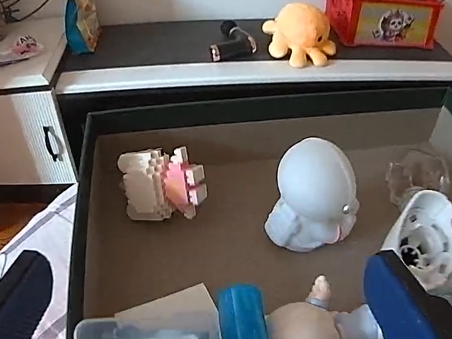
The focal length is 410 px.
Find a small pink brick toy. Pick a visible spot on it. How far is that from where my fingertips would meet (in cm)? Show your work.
Where the fingertips would meet: pixel (204, 246), depth ≈ 13.1 cm
Small pink brick toy: pixel (156, 183), depth ≈ 24.5 cm
Forward = object depth − fingertip depth = 24.5 − 13.1 = 11.4 cm
Right of the fingertips ≈ -2.9 cm
Down from the fingertips ≈ -0.8 cm
Distance = √(forward² + right² + down²) = √(11.4² + (-2.9)² + (-0.8)²) = 11.8 cm
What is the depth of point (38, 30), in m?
1.099
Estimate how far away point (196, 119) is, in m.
0.271
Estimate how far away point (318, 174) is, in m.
0.204
